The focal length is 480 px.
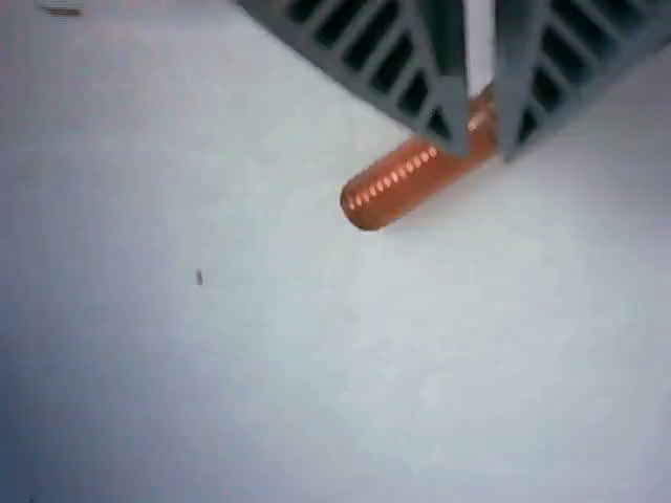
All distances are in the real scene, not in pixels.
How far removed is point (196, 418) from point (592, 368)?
0.488 feet

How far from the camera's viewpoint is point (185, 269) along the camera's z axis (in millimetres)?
166

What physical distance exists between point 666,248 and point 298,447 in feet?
0.565

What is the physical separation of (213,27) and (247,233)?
0.087 metres

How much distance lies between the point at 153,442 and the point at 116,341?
34 millimetres

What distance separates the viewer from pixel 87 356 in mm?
153

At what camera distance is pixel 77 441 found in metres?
0.146

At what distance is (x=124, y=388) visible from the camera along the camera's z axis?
15.3 centimetres

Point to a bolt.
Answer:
(393, 191)

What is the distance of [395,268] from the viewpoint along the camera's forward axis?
18.1 cm

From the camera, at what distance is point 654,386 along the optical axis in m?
0.187

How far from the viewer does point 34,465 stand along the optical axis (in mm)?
143

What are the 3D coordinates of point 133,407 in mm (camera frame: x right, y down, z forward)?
(-60, 51, 152)

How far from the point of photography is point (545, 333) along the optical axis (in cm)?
18.5

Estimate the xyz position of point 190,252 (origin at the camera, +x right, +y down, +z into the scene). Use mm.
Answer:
(-47, 2, 168)
